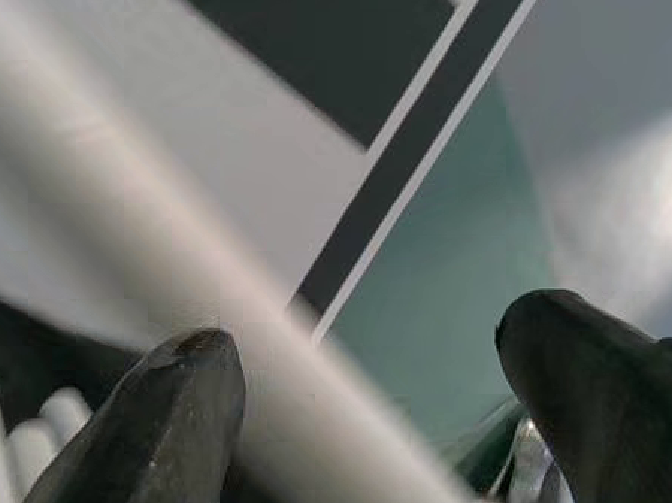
Now determine: the point at 106,447 or the point at 572,321, which is farther from the camera? The point at 572,321.
Is the point at 583,484 less than 5.6 cm away from where the picture was taken? No.
Which has the larger depth value, the point at 608,357 or the point at 530,357? The point at 530,357.
Where along the depth axis is the point at 117,464, counting from the camera (centimetres)? Around 6 cm.
Tell me the distance from the camera to the point at 203,394. (in centimetres) Around 8 cm.
Measure the straight-line distance from the point at 106,447 to the point at 530,357. (in centimetres) Around 7 cm.
Length of the straight line joining the point at 572,321 and the point at 583,484 (centimetres)? Around 2 cm.
